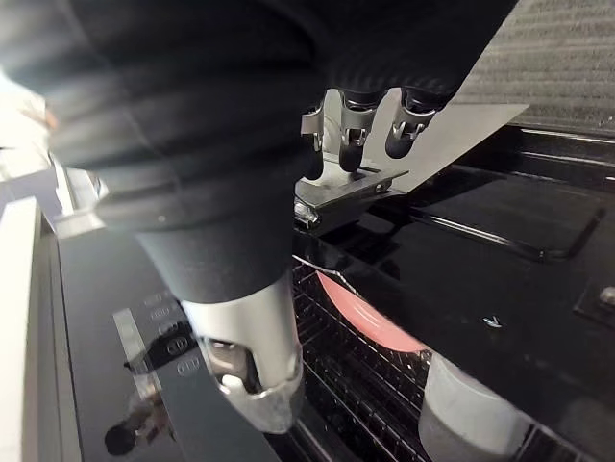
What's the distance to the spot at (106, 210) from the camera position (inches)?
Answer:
2.2 in
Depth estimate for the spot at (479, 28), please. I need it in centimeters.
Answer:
6.4 cm
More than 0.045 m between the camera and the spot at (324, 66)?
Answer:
yes
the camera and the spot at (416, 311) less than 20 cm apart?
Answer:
yes
